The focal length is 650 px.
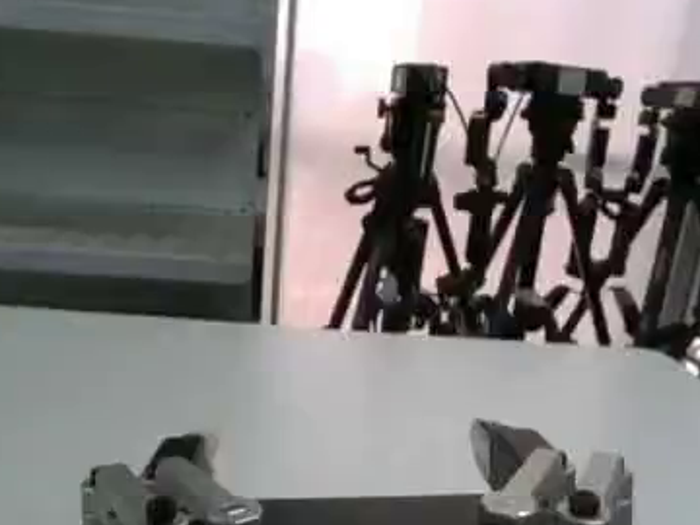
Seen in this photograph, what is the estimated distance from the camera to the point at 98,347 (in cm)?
51.3

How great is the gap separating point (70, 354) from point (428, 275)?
2.866ft

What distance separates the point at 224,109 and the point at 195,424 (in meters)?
1.03

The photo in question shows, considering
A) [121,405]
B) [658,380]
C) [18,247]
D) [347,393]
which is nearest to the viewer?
[121,405]

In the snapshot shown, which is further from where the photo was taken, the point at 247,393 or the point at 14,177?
the point at 14,177

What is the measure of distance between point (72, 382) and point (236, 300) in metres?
0.95

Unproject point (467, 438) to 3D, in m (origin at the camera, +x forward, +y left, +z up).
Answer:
(0.423, -0.078, -0.117)

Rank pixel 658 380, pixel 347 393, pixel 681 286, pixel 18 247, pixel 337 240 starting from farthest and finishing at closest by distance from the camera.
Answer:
pixel 337 240
pixel 681 286
pixel 18 247
pixel 658 380
pixel 347 393

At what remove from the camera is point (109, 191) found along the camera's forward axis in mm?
1359

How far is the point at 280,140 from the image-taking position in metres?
1.31

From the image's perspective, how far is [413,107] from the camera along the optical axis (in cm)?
112.2

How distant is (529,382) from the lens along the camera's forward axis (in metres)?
0.53

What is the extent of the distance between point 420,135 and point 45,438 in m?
0.76

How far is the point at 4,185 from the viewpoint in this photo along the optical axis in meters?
1.34

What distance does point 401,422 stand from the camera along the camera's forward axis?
0.44 metres

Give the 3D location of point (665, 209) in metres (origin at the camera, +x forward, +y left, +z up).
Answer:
(1.270, -0.614, 0.102)

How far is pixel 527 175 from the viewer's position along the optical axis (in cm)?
121.3

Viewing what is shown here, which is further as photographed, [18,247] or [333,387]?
[18,247]

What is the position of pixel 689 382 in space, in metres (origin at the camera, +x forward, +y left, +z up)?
(0.557, -0.295, -0.104)

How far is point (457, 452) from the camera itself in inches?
15.94

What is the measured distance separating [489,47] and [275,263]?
700mm

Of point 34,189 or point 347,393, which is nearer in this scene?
point 347,393

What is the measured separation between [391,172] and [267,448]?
0.85 meters
